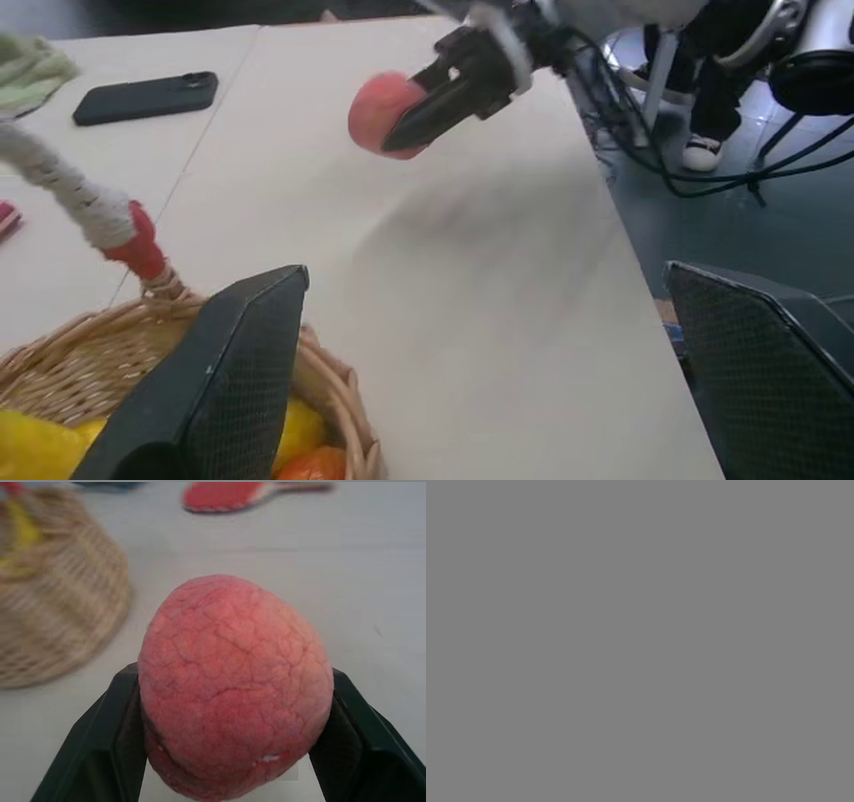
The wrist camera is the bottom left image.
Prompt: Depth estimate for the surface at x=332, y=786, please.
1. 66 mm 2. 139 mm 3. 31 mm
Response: 1. 66 mm

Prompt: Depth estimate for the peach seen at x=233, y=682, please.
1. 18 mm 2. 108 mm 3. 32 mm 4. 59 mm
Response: 4. 59 mm

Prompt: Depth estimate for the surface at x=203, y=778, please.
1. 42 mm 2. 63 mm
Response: 2. 63 mm

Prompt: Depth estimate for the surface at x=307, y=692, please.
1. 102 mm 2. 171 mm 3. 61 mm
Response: 3. 61 mm

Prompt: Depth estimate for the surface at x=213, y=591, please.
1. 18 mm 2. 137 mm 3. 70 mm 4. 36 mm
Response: 3. 70 mm

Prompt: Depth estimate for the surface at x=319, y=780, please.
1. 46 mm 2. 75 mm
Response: 2. 75 mm

